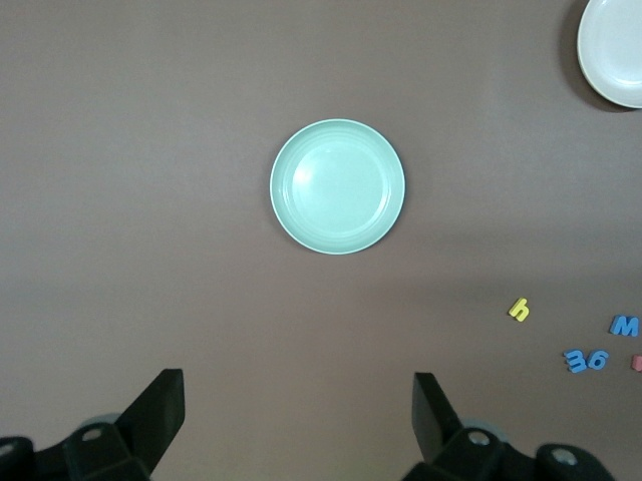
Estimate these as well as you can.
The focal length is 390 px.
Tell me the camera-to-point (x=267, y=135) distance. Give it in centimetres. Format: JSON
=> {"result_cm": 59.4}
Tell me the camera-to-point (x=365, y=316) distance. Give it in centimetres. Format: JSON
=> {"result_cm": 63.0}
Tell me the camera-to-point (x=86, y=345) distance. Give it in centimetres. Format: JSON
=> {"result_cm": 64.6}
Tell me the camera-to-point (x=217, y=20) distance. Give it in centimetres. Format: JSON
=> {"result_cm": 57.4}
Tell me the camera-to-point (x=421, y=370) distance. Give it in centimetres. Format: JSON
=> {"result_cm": 64.0}
